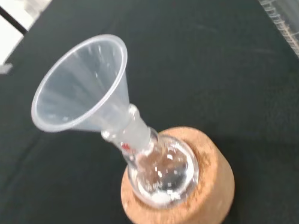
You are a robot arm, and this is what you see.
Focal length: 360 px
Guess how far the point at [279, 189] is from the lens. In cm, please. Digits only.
24.3

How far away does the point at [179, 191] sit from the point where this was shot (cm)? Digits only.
24.1

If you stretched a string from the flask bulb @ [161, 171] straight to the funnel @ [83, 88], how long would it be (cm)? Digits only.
7.5

